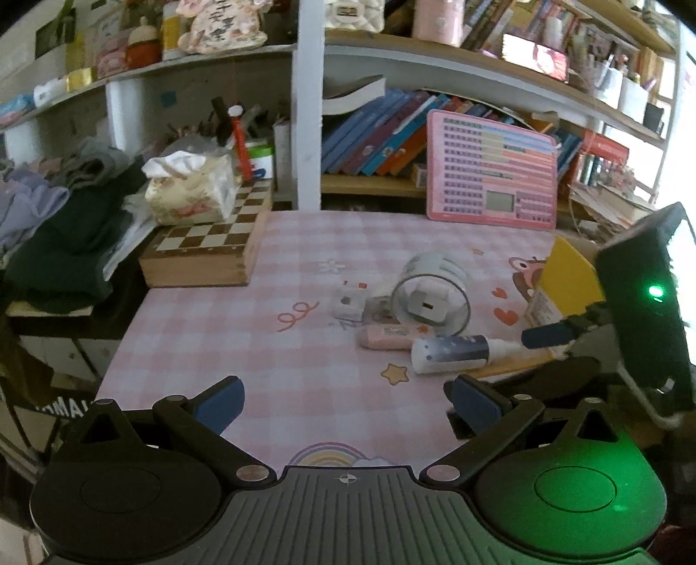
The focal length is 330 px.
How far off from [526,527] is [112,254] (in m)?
0.484

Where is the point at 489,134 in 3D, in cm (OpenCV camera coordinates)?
(27.7, -32.9, 54.3)

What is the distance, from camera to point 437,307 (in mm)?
337

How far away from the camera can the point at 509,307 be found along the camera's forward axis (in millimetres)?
391

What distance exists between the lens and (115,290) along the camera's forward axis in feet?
1.111

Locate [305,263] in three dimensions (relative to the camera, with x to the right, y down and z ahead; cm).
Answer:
(-6.0, -4.9, 43.8)

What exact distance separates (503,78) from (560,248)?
0.498 meters

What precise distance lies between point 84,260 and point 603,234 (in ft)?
3.285

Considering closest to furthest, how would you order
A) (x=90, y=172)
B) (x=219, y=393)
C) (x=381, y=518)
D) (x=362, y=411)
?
(x=381, y=518)
(x=219, y=393)
(x=362, y=411)
(x=90, y=172)

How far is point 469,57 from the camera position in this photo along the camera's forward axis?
16.84 inches

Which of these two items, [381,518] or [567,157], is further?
[567,157]

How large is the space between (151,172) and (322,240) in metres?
0.278

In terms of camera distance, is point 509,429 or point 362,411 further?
point 362,411

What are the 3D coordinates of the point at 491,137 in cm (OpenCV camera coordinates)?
(28.1, -32.2, 54.6)

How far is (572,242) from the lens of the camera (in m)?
0.311

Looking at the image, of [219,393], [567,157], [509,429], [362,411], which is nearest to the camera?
[509,429]

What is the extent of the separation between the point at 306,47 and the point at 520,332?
0.515 m

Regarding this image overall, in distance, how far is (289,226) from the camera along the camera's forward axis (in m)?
0.522

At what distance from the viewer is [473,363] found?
11.37 inches

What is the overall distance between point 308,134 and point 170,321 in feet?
1.206

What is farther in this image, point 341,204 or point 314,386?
point 341,204

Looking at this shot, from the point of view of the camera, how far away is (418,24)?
1.288ft

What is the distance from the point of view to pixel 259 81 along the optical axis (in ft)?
2.109
